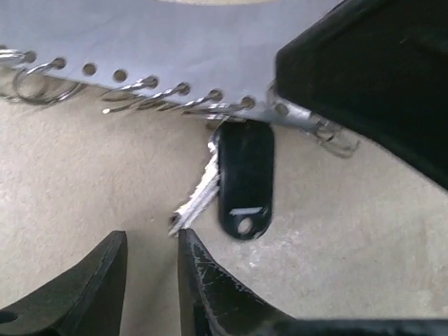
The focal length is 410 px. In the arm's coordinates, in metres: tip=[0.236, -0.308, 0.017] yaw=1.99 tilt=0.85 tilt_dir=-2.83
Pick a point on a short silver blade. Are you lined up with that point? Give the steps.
Short silver blade: at (196, 198)
Going straight down, the gripper lands at: (151, 235)
Offset right in the image ≈ 0.017 m
Offset up in the image ≈ 0.013 m
Image right, in the arm's axes = (cos(yaw), sin(yaw)) = (cos(1.99), sin(1.99)) = (-0.407, 0.913)
Image up, in the arm's axes = (-sin(yaw), cos(yaw)) = (-0.913, -0.407)
Move = offset right × image right + offset up × image up = 0.017 × (-0.407, 0.913) + 0.013 × (-0.913, -0.407) = (-0.019, 0.010) m
Target = tip + move = (0.236, -0.308) + (-0.019, 0.010) = (0.217, -0.298) m
Length of the move = √((-0.019)² + 0.010²) = 0.021 m
Lined up (within 0.02 m)? 0.021 ≥ 0.02, so no
